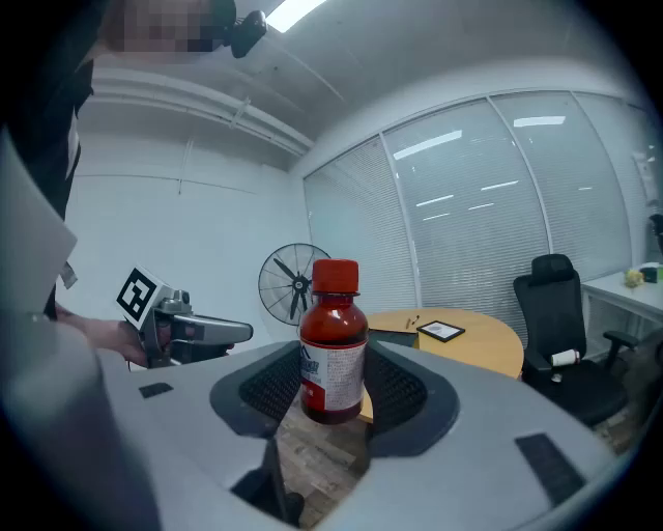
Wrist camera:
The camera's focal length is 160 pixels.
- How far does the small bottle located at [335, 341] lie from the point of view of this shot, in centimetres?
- 9.2 centimetres.
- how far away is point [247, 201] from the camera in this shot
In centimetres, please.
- 150.8 centimetres.
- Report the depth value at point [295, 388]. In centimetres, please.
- 9.3 centimetres.
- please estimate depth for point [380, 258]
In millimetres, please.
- 1372 millimetres.
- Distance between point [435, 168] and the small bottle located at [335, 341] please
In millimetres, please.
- 1493 millimetres.
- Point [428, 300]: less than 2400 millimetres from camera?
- Yes.
